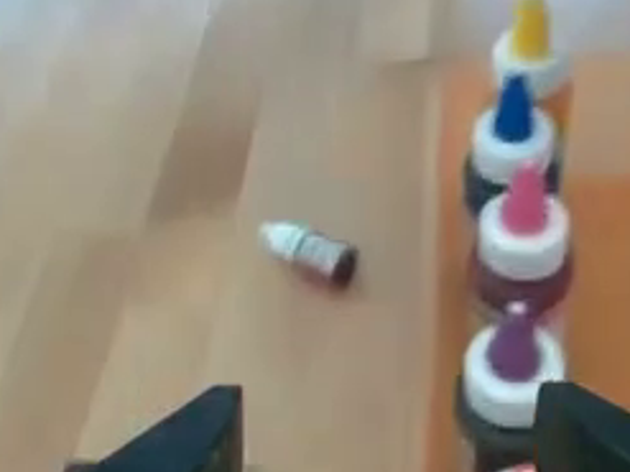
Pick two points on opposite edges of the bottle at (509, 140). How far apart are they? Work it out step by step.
Actual size: about 2.9 cm
Endpoints: (469, 152), (553, 128)
Size in pixels = sqrt((553 - 469)^2 + (152 - 128)^2) = 87 px
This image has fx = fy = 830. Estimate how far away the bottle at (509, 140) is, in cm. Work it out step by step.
Depth = focal length * actual size / size in pixels = 830 * 2.9 / 87 = 27.7 cm
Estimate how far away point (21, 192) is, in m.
0.458
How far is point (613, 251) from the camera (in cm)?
36.8
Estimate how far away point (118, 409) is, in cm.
35.9
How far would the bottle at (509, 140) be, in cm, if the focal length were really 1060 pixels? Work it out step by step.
Depth = focal length * actual size / size in pixels = 1060 * 2.9 / 87 = 35.3 cm
